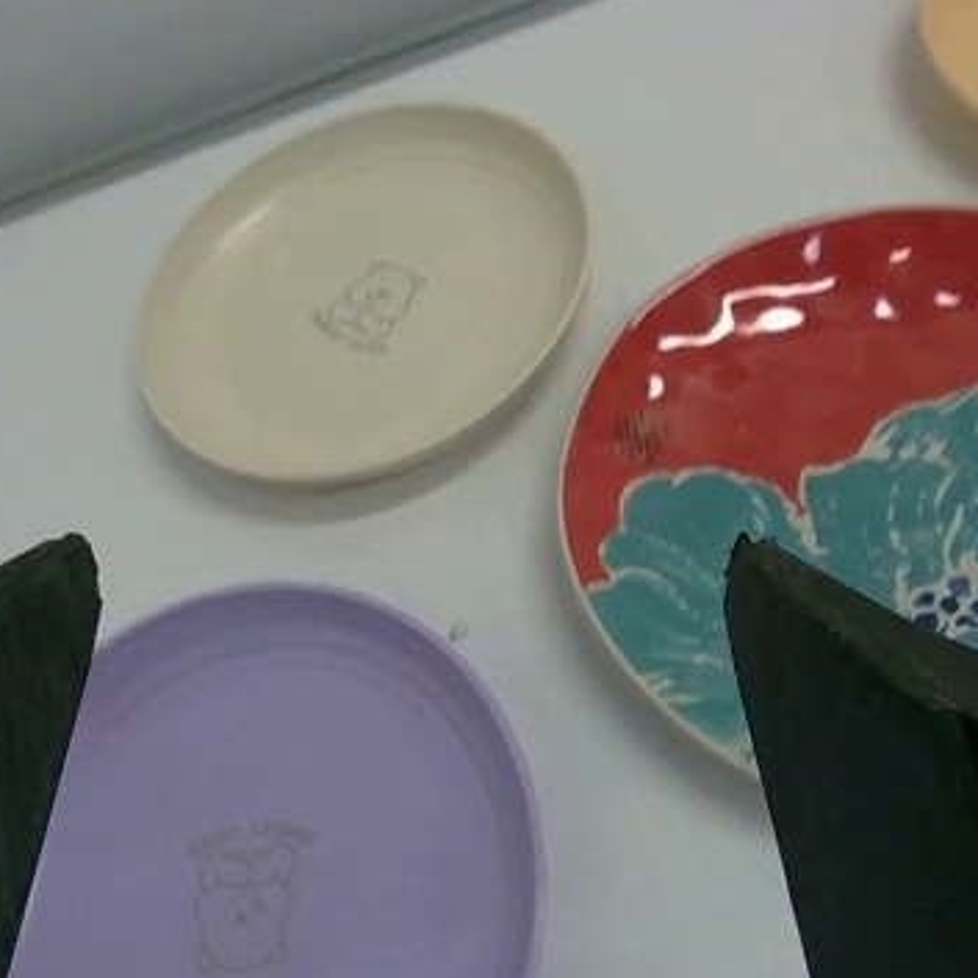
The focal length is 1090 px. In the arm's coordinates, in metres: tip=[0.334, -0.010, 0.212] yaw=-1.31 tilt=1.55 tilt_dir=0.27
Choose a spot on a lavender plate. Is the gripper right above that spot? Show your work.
Lavender plate: at (289, 890)
Where the gripper would land: (647, 932)
Gap right in the image ≈ -0.108 m
Gap up in the image ≈ 0.019 m
Image right, in the arm's axes = (cos(yaw), sin(yaw)) = (cos(-1.31), sin(-1.31)) = (0.258, -0.966)
Image up, in the arm's axes = (-sin(yaw), cos(yaw)) = (0.966, 0.258)
Move = gap right × image right + gap up × image up = -0.108 × (0.258, -0.966) + 0.019 × (0.966, 0.258) = (-0.010, 0.109) m
Target = tip + move = (0.334, -0.010) + (-0.010, 0.109) = (0.324, 0.099) m
Length of the move = √((-0.010)² + 0.109²) = 0.109 m
Lined up (within 0.02 m)? 0.109 ≥ 0.02, so no
